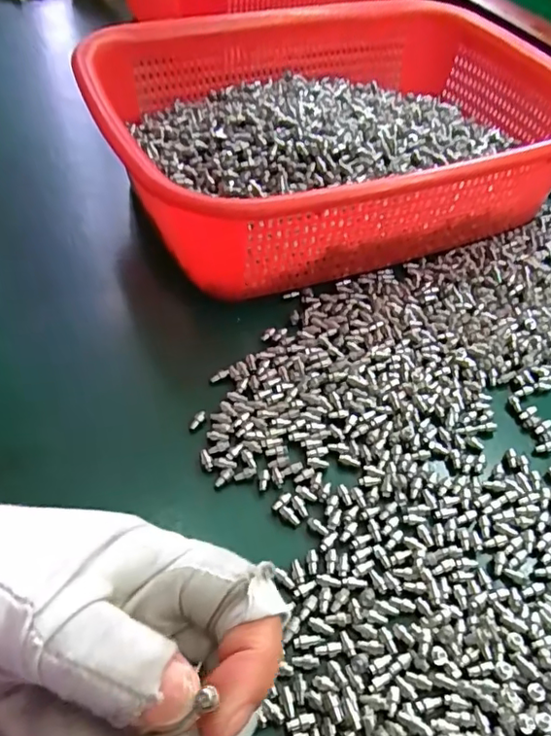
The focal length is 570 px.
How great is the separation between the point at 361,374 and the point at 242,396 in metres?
0.06

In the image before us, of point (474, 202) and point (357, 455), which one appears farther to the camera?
point (474, 202)

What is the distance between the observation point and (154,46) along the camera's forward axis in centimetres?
38.7

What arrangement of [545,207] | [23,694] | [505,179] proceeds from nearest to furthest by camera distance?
[23,694] < [505,179] < [545,207]

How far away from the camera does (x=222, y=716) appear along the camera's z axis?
0.444 ft

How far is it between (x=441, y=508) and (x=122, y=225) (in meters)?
0.25

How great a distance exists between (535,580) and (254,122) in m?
0.29

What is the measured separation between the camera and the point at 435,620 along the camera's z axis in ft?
0.67

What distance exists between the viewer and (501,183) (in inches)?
12.97

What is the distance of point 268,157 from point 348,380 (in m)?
0.14

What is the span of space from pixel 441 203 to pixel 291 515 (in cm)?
19.2

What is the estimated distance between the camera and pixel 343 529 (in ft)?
0.76

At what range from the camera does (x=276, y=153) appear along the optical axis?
0.34 m

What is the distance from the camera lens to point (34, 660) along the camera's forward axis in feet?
0.43

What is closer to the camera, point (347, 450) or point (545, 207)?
point (347, 450)

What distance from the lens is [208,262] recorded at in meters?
0.29

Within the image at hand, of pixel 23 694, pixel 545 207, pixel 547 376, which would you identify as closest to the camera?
pixel 23 694

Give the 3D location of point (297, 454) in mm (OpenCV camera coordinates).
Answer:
(10, 39, 255)

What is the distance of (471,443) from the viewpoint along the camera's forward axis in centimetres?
26.2

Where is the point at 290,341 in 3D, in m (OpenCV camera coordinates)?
(0.008, -0.013, 0.301)

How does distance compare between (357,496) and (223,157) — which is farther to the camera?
(223,157)

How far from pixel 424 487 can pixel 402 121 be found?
0.27 m

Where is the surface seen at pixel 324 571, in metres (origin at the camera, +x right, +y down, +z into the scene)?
(0.019, 0.080, 0.218)
